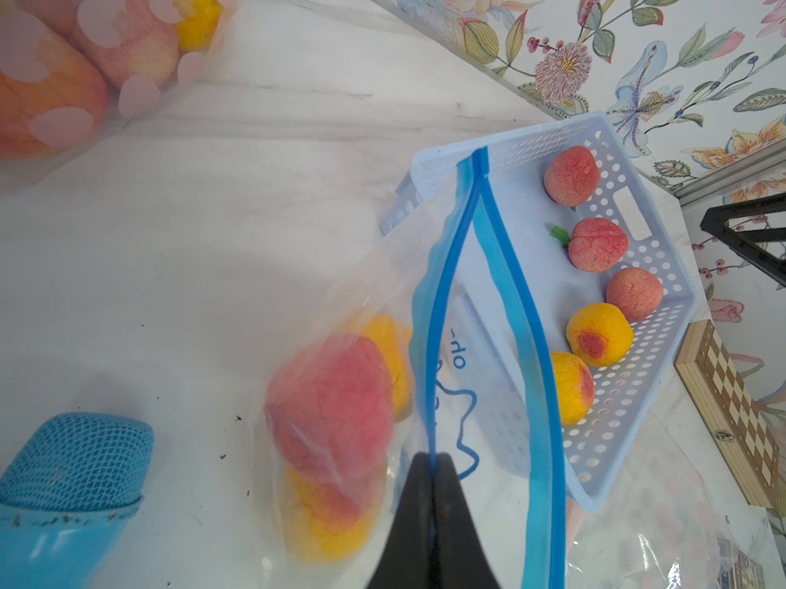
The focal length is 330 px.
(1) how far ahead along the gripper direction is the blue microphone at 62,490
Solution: Something like 1.7 cm.
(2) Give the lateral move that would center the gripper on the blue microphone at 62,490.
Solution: Best guess: 14.0 cm to the left.
